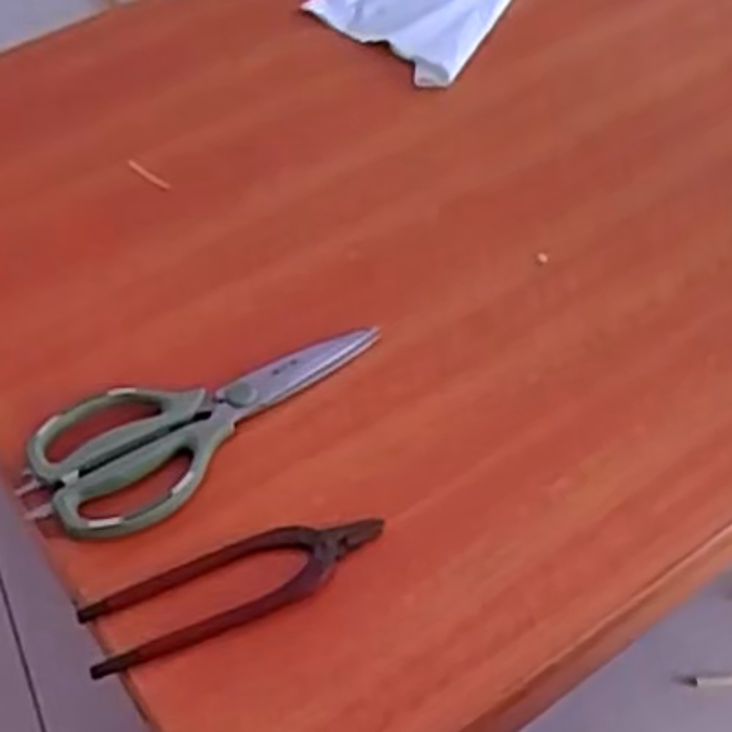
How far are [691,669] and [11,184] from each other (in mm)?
587

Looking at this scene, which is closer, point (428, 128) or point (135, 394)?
point (135, 394)

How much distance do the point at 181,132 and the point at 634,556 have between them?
517 millimetres

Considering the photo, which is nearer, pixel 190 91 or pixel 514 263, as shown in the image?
pixel 514 263

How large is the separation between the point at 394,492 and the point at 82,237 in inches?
12.08

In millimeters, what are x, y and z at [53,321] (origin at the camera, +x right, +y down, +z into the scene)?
(-197, -28, 710)

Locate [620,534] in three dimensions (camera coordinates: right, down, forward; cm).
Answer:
(13.2, 8.7, 56.2)

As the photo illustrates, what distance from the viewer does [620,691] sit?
0.744m

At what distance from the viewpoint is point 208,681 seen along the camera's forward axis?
531mm

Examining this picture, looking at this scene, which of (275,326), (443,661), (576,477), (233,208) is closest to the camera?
(443,661)

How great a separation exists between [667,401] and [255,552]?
9.73 inches

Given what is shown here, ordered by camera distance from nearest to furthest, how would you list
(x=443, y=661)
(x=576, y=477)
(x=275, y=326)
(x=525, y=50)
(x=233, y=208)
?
1. (x=443, y=661)
2. (x=576, y=477)
3. (x=275, y=326)
4. (x=233, y=208)
5. (x=525, y=50)

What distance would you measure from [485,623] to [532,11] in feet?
1.917

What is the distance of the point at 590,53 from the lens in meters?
0.867

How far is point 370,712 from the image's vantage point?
20.23 inches

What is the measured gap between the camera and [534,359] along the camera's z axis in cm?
66.1

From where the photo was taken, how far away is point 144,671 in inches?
21.03

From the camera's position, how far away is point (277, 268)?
734 mm

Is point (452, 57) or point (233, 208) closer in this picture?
point (233, 208)

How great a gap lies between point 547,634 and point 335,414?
190 millimetres

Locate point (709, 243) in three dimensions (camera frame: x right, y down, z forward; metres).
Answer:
(0.230, -0.082, 0.727)

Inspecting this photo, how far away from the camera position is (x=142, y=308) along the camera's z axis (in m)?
0.715

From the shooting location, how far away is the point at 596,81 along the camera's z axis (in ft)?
2.759
